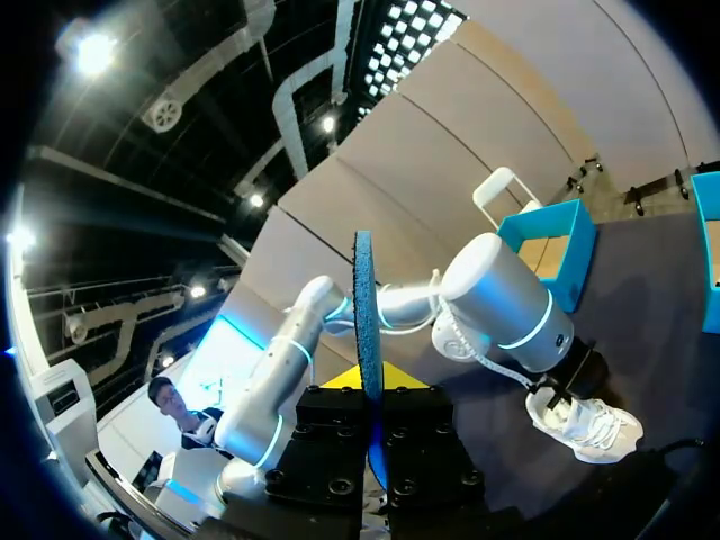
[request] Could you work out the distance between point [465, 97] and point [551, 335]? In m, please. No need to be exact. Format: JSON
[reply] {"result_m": 2.1}
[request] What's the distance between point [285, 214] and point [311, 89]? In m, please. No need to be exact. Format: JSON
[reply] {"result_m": 4.8}
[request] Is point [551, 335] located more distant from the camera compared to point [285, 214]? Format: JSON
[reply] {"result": false}
